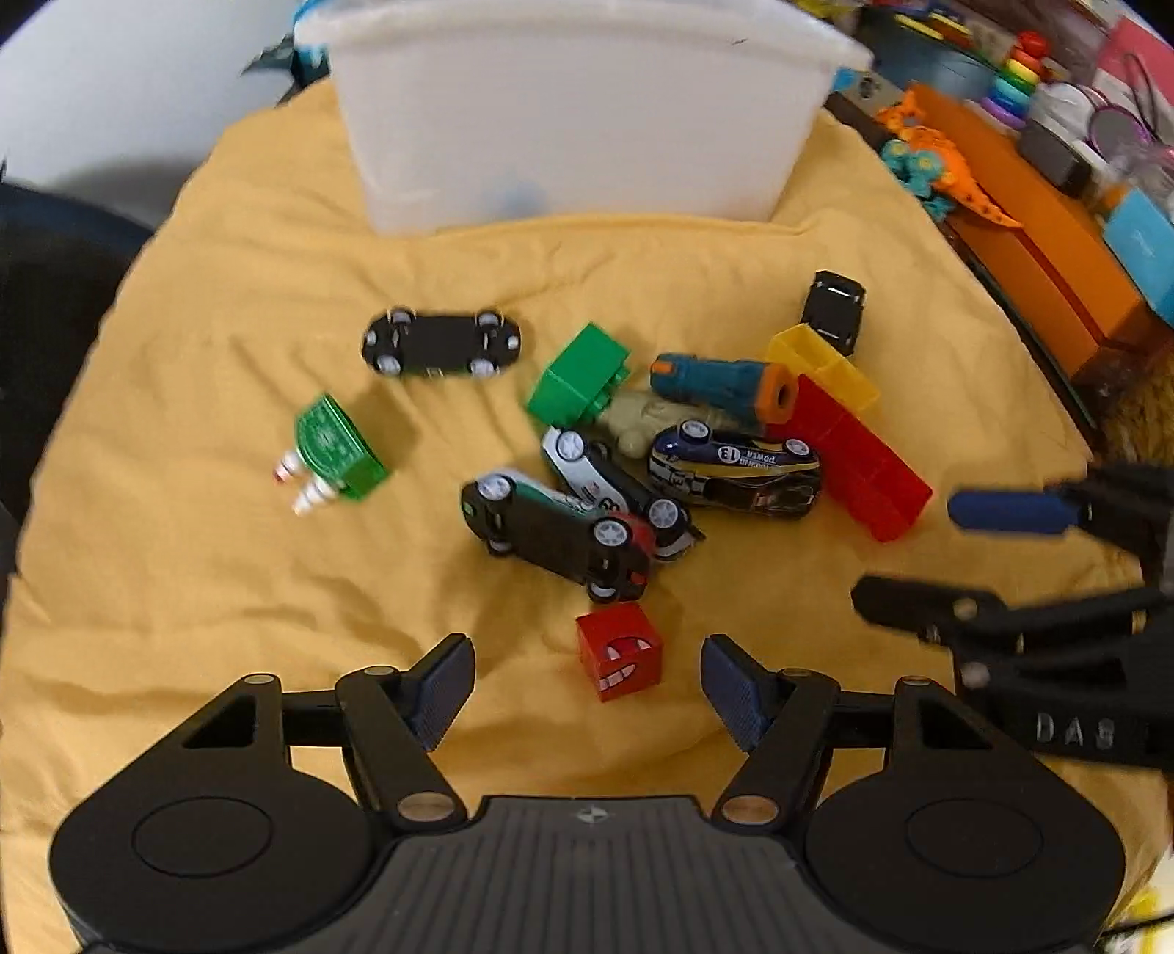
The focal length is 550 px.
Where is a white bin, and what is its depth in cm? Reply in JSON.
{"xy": [478, 111], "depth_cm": 18.7}
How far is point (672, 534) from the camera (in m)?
0.167
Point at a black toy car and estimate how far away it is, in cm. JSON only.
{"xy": [401, 343], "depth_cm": 19.9}
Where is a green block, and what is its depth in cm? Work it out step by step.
Position in the image: (572, 392)
Opposite edges: (548, 425), (613, 339)
Size in pixels = √((613 − 548)² + (425 − 339)²) = 108 px
Physical size ≈ 3.9 cm
Distance from the camera = focal length × physical size / size in pixels = 550 × 3.9 / 108 = 19.9 cm
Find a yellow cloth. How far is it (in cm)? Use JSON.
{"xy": [173, 574], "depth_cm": 16.2}
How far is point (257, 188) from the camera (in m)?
0.265
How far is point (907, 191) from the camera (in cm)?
30.1
